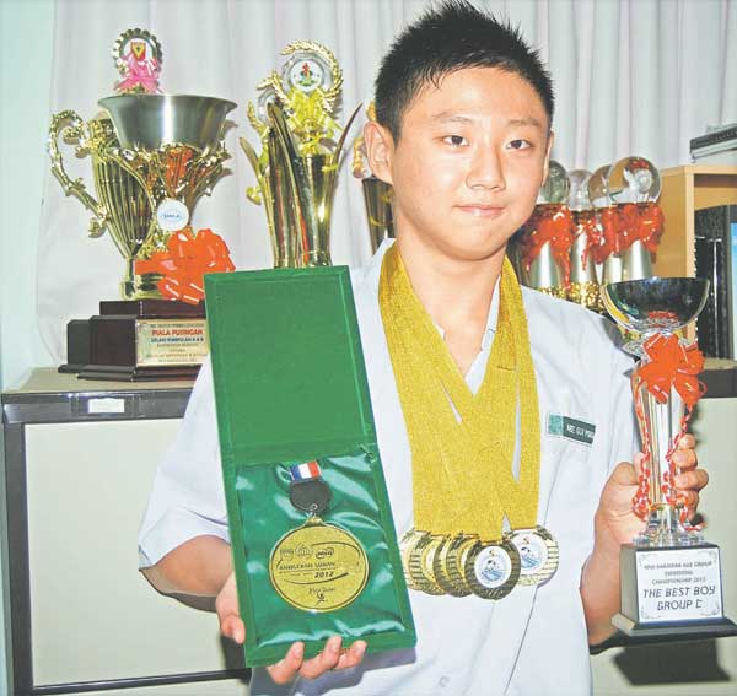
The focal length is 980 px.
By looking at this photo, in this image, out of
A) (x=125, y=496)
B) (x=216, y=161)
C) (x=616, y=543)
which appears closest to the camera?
(x=616, y=543)

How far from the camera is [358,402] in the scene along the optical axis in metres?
1.06

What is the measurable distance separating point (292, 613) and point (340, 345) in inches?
12.2

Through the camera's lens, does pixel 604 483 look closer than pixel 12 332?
Yes

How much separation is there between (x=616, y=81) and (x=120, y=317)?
1220 millimetres

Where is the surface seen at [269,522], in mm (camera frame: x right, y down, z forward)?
(-98, 173, 968)

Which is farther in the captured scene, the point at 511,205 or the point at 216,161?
the point at 216,161

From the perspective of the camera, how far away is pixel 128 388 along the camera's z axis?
146 cm

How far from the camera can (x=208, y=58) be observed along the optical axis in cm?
190

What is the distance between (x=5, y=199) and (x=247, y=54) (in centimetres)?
55

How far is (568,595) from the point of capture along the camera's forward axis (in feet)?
3.83

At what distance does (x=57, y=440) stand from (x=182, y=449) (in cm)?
37

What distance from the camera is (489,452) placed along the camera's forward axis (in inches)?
46.5

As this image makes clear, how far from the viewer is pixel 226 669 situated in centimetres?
149

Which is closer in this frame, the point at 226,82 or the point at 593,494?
the point at 593,494

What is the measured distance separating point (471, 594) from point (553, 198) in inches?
36.1

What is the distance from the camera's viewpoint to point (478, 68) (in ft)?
3.74

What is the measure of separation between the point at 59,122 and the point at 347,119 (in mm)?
572

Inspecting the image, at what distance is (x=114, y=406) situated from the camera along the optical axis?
144cm

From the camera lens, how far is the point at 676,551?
1009mm

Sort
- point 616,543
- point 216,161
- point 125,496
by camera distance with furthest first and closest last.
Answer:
1. point 216,161
2. point 125,496
3. point 616,543

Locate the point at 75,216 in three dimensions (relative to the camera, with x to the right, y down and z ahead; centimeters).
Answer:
(-56, -25, 187)

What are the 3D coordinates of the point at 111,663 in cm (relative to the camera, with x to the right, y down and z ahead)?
(-38, 47, 145)
